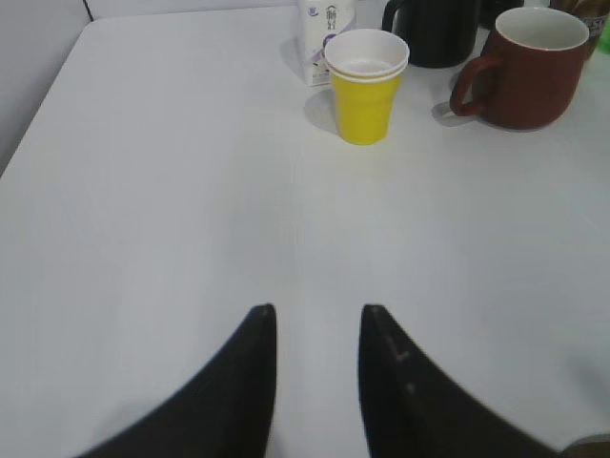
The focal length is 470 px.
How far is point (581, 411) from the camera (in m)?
0.272
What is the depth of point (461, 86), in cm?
41.9
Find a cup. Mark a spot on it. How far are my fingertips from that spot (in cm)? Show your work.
Where the fingertips would meet: at (315, 351), depth ≈ 12.0 cm
Cup: at (524, 76), depth ≈ 40.5 cm
Ahead = object depth - fingertip depth = 40.5 - 12.0 = 28.5 cm
Right of the fingertips ≈ 18.5 cm
Down from the fingertips ≈ -15.2 cm
Total distance = sqrt(ahead^2 + right^2 + down^2) = sqrt(28.5^2 + 18.5^2 + (-15.2)^2) = 37.2 cm
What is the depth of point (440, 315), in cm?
31.7
